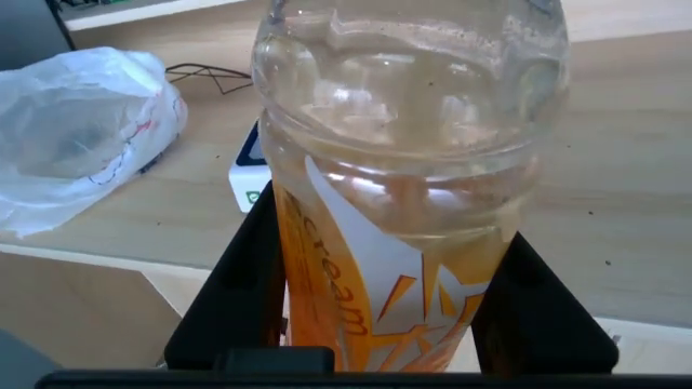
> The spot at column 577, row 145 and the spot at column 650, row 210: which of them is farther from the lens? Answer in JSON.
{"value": "spot at column 577, row 145"}
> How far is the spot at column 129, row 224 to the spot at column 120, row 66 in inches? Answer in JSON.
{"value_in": 12.5}
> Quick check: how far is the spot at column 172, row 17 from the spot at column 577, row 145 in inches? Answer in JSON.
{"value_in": 30.5}
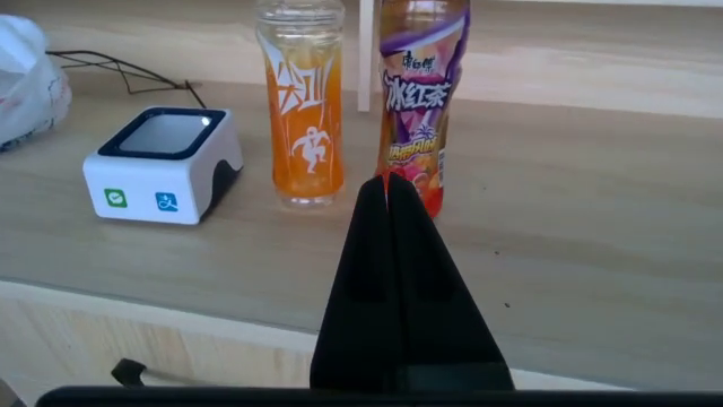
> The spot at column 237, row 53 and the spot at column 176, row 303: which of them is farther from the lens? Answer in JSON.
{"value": "spot at column 237, row 53"}
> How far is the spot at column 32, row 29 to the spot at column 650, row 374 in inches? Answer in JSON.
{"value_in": 30.1}
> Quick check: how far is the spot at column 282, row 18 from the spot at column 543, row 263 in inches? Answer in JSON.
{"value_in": 10.8}
